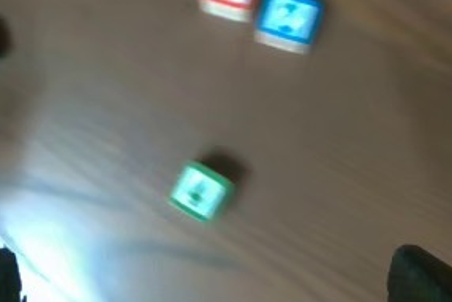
Q: Looking at the green-faced block, how wide is it?
A. 1.5 cm
B. 6.7 cm
C. 0.7 cm
D. 3.1 cm
A: D
Q: distance camera the green-faced block
A. 62.4 cm
B. 16.3 cm
C. 31.9 cm
A: C
